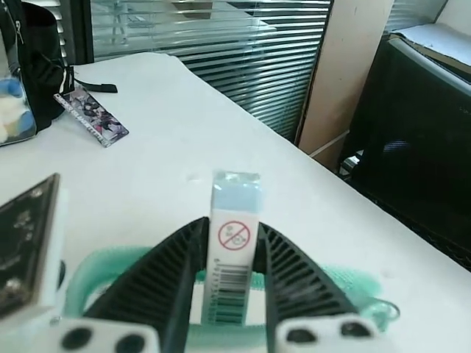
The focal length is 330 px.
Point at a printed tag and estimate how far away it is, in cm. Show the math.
Pixel: (91, 115)
Opposite edges: (69, 92), (117, 140)
Size in pixels = √((117 − 69)² + (140 − 92)²) = 68 px
Actual size ≈ 8.9 cm
Depth = focal length × actual size / size in pixels = 330 × 8.9 / 68 = 43.2 cm
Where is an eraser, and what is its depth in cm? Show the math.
Pixel: (233, 220)
Opposite edges: (208, 246), (254, 250)
Size in pixels = √((254 − 208)² + (250 − 246)²) = 46 px
Actual size ≈ 1.7 cm
Depth = focal length × actual size / size in pixels = 330 × 1.7 / 46 = 12.2 cm
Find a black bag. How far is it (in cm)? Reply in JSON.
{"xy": [29, 67], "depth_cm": 38.9}
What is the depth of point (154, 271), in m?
0.100
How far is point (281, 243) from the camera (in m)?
0.119
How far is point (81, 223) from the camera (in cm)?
36.4
